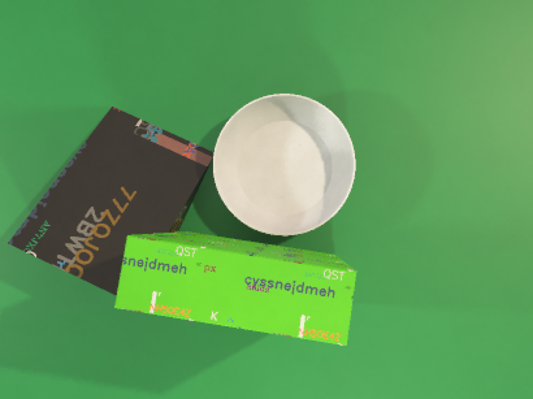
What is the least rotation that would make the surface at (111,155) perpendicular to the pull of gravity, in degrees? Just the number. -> 30
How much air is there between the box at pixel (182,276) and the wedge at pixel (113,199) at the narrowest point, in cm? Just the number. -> 0.7
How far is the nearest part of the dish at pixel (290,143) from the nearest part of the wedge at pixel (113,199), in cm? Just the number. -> 1.7
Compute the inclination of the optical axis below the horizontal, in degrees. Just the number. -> 86
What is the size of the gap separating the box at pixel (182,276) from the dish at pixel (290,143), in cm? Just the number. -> 1.0
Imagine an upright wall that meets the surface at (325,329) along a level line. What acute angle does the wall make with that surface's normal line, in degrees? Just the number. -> 0
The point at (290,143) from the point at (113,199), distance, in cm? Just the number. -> 16.5
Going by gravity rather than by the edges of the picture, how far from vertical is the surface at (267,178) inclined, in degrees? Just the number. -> 90
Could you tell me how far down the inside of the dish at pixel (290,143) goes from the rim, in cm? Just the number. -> 3.8
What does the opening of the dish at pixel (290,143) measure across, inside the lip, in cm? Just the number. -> 12.0
